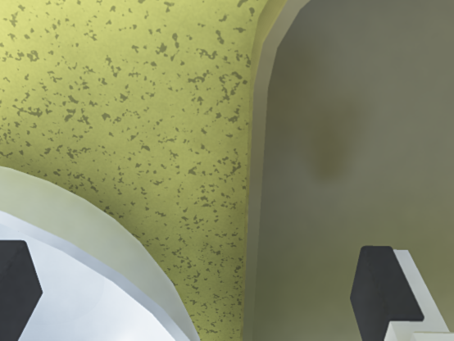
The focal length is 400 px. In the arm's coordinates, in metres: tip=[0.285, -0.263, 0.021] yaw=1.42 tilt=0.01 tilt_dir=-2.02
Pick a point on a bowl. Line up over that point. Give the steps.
Bowl: pixel (61, 277)
Going straight down, the gripper lands at: (203, 197)
Offset right in the picture ~ -0.051 m
Offset up in the picture ~ -0.033 m
Picture right, in the arm's axes = (cos(yaw), sin(yaw)) = (cos(1.42), sin(1.42)) = (0.150, 0.989)
Picture up, in the arm's axes = (-sin(yaw), cos(yaw)) = (-0.989, 0.150)
Move = offset right * picture right + offset up * picture up = -0.051 * (0.150, 0.989) + (-0.033) * (-0.989, 0.150) = (0.025, -0.055) m
Target = tip + move = (0.285, -0.263) + (0.025, -0.055) = (0.310, -0.318) m
Distance to move = sqrt(0.025**2 + (-0.055)**2) = 0.060 m
Already lined up (within 0.02 m)? 0.060 >= 0.02, so no
